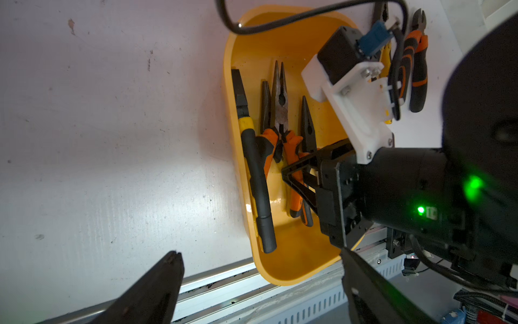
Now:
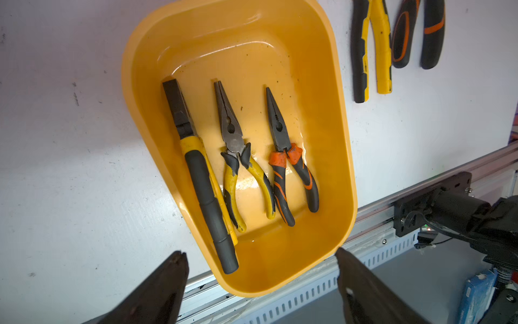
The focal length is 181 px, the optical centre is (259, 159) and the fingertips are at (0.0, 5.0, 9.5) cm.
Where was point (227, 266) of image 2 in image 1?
[266, 244]
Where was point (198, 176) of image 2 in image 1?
[250, 152]
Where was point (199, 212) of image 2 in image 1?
[248, 185]
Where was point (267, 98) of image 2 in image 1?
[302, 105]
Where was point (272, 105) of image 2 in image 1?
[306, 111]
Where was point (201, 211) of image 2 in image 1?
[250, 184]
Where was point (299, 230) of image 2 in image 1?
[312, 233]
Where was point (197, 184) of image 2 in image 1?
[249, 159]
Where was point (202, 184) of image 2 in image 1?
[253, 160]
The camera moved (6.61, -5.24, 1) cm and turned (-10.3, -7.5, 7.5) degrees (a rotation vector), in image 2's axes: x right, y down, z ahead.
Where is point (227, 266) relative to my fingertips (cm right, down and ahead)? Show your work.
Match in image 1: (266, 244)
Lens distortion: small
Corrected for the turn = (266, 244) rotated by (10.3, 7.5, -7.5) degrees = (297, 205)
Parallax in x = 297 - 227 = 70 px
Pixels from centre = 297 - 259 = 38 px
Depth = (focal length × move right - pixels from centre × move ahead) / parallax = (181 × 6.61 - 38 × 1) / 70 = (1196.41 - 38) / 70 = 1158.41 / 70 = 16.5 cm
Right of the camera ≈ -2.9 cm
Down from the camera ≈ 9.0 cm
Offset = (right, down, depth) - fingertips = (-2.9, 9.0, 16.5) - (0.0, 5.0, 9.5) = (-2.9, 4.0, 7.0) cm
Between the fingers? no
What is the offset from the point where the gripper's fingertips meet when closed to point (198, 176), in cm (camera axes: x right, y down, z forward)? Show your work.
Match in image 1: (250, 152)
Lens distortion: small
Corrected for the turn = (250, 152) rotated by (10.3, 7.5, -7.5) degrees = (271, 119)
Parallax in x = 271 - 198 = 73 px
Pixels from centre = 271 - 259 = 12 px
Depth = (focal length × move right - pixels from centre × move ahead) / parallax = (181 × 6.61 - 12 × 1) / 73 = (1196.41 - 12) / 73 = 1184.41 / 73 = 16.2 cm
Right of the camera ≈ -5.4 cm
Down from the camera ≈ 1.4 cm
Offset = (right, down, depth) - fingertips = (-5.4, 1.4, 16.2) - (0.0, 5.0, 9.5) = (-5.4, -3.6, 6.7) cm
Between the fingers? no
